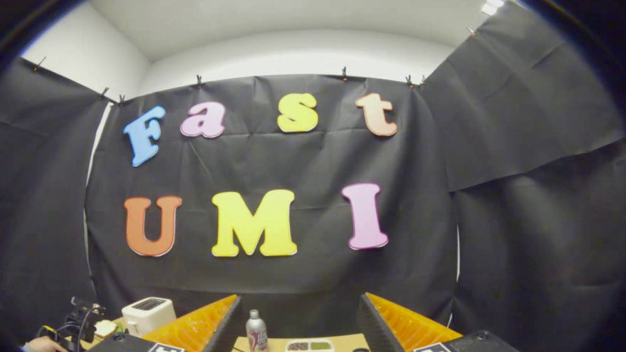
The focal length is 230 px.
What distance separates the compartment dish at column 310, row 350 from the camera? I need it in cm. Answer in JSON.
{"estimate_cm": 52.8}

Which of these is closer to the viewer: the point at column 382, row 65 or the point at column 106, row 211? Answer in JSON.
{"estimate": "point at column 106, row 211"}

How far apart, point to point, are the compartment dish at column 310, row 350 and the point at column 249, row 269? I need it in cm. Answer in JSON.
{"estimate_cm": 45.3}

